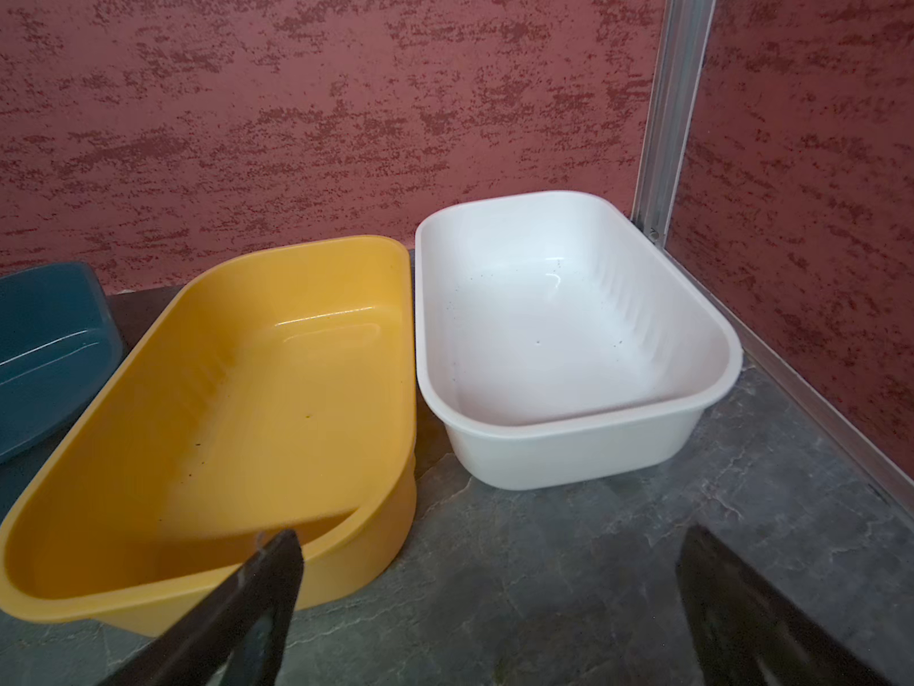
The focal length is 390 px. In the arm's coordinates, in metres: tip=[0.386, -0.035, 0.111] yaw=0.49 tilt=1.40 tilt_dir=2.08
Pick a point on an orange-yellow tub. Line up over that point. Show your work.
Orange-yellow tub: pixel (245, 432)
Where the gripper would land: (506, 683)
Offset right in the image ≈ -0.165 m
Offset up in the image ≈ 0.123 m
Image right, in the arm's axes = (cos(yaw), sin(yaw)) = (cos(0.49), sin(0.49)) = (0.882, 0.471)
Image up, in the arm's axes = (-sin(yaw), cos(yaw)) = (-0.471, 0.882)
Move = offset right · image right + offset up · image up = -0.165 · (0.882, 0.471) + 0.123 · (-0.471, 0.882) = (-0.203, 0.031) m
New position = tip + move = (0.386, -0.035) + (-0.203, 0.031) = (0.183, -0.004) m
Distance to move = √((-0.203)² + 0.031²) = 0.205 m
Lined up to begin with (within 0.02 m)? 0.205 ≥ 0.02, so no
